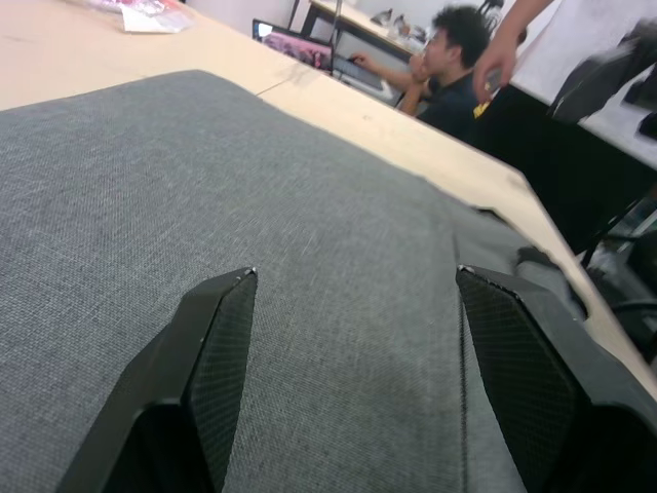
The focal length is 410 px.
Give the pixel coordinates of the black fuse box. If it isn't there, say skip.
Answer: skip
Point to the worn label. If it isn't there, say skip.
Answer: skip
